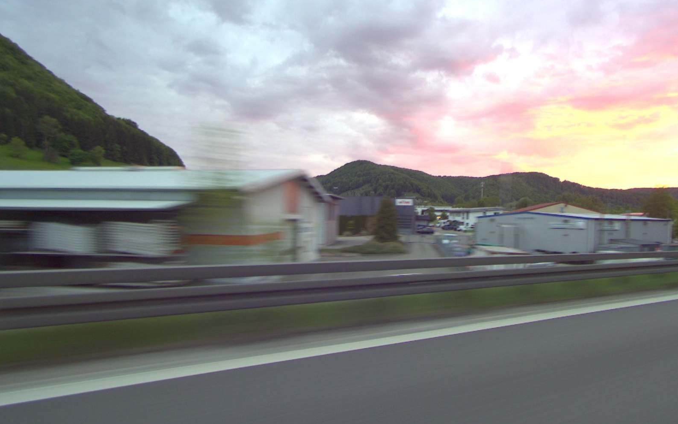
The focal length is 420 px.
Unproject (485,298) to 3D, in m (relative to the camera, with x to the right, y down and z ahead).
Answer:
(2.86, 1.62, 8.17)

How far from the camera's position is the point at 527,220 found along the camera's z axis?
5128 cm

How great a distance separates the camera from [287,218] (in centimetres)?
3401

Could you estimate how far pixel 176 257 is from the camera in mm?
21954

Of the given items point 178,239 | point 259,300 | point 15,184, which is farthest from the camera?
point 15,184

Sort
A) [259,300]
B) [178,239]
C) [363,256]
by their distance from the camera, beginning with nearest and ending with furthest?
[259,300] → [178,239] → [363,256]

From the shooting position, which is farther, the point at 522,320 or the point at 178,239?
the point at 178,239

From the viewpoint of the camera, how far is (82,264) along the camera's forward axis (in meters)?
28.0

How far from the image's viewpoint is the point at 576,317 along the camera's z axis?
7.38 metres

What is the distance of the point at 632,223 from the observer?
163ft

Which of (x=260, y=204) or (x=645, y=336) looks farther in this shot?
(x=260, y=204)

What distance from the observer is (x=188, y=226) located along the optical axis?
26.8m

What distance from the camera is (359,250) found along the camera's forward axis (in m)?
54.5

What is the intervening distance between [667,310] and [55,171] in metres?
45.0

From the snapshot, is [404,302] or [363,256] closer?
[404,302]

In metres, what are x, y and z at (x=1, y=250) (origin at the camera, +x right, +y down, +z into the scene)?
(-21.13, 2.30, 26.21)

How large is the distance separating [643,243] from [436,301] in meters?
48.4

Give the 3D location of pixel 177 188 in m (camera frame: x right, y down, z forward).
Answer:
(-8.99, -1.22, 23.49)

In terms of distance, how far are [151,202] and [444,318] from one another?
20175 mm

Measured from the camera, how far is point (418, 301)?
745cm

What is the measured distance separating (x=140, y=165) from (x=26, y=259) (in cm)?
1289

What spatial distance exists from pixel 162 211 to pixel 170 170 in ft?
53.8

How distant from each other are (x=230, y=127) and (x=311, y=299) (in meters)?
4.93
